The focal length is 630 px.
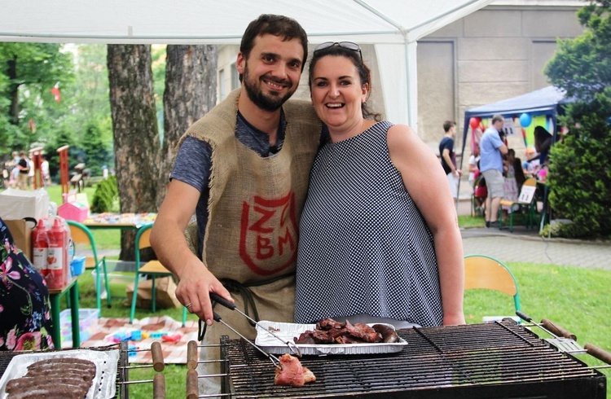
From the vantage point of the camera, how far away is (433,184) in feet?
8.40

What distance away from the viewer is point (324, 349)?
2.07m

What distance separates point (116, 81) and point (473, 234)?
23.3ft

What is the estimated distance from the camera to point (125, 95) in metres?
8.40

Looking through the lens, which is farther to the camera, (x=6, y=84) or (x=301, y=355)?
(x=6, y=84)

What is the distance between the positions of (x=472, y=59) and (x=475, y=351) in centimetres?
1796

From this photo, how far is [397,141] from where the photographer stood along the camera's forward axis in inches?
103

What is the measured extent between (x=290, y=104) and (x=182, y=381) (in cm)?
288

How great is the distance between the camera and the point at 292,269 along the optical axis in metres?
2.95

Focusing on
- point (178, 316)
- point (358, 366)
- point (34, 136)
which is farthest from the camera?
point (34, 136)

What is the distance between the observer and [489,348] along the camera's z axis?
7.22ft

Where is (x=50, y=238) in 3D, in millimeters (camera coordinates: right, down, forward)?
(-1645, 255, 4039)

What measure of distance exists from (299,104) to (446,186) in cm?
82

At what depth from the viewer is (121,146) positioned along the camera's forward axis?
8406 mm

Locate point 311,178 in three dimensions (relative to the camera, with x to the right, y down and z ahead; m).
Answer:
(0.03, -0.10, 2.87)

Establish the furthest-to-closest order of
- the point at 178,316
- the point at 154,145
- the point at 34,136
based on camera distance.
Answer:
the point at 34,136 → the point at 154,145 → the point at 178,316

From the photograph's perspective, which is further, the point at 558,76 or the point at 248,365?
the point at 558,76

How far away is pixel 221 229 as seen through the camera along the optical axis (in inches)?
109

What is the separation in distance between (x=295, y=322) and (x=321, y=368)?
28.7 inches

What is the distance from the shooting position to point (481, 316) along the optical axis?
6801 millimetres

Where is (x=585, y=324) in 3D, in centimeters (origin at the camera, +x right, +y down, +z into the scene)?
(288, 129, 646)

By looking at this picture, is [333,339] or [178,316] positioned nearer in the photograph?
[333,339]

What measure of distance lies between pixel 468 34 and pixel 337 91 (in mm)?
17404
